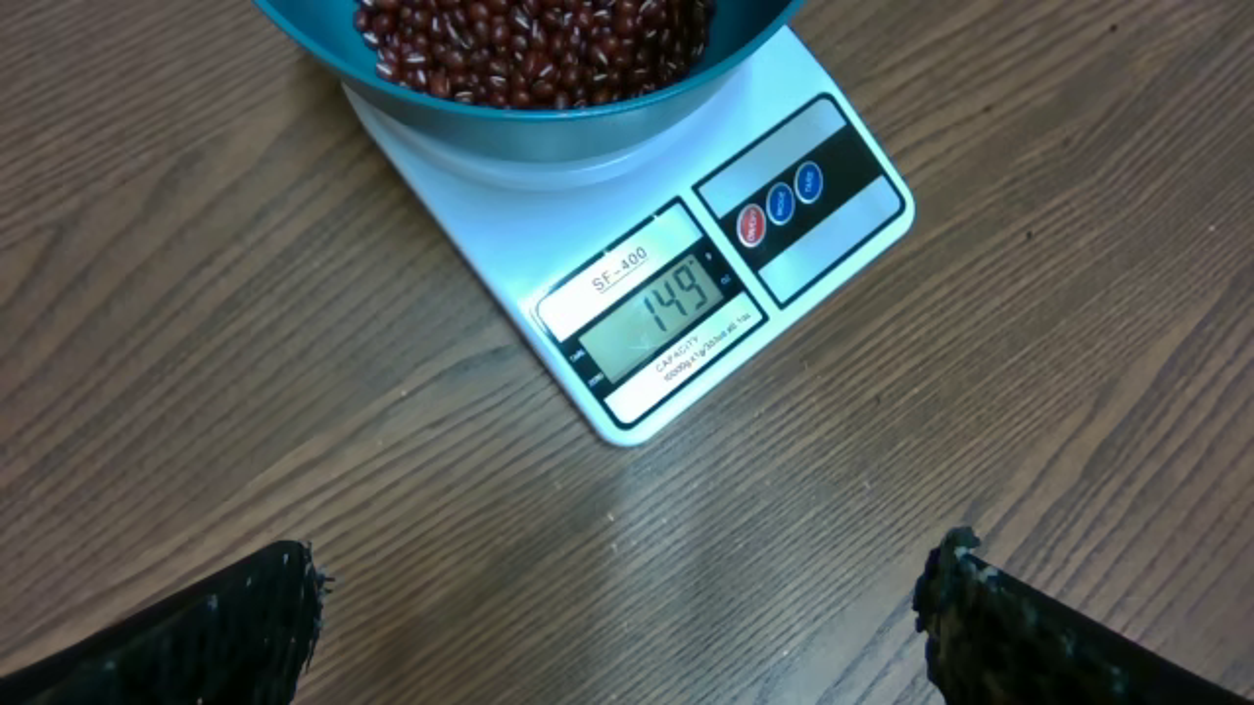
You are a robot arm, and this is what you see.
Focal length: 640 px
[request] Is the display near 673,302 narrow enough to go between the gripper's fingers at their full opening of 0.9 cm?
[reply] no
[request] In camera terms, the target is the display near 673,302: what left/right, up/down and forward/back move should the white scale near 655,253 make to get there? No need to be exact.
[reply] 1 cm right, 2 cm down and 0 cm back
